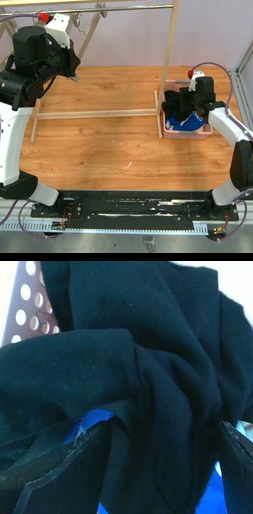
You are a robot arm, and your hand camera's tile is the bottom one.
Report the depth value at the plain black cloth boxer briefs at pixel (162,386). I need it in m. Looks like 0.111 m.
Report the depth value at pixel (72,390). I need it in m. Looks like 0.122 m.
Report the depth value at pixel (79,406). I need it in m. Looks like 0.128 m.
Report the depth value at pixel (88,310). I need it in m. Looks like 0.148 m.
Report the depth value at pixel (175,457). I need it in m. Looks like 0.113 m.
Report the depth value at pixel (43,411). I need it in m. Looks like 0.130 m.
